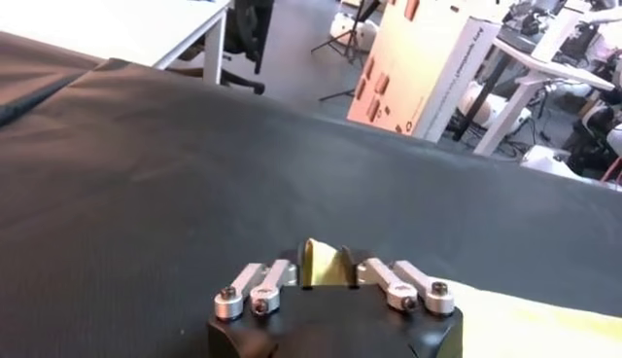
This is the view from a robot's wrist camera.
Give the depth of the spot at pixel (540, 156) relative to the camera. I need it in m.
1.898 m

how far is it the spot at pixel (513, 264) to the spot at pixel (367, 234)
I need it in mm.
137 mm

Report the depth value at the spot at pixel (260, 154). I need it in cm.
30.2 cm

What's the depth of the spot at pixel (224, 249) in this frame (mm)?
216 mm

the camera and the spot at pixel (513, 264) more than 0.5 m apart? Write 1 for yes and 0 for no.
0

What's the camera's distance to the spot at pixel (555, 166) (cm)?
177.2 cm

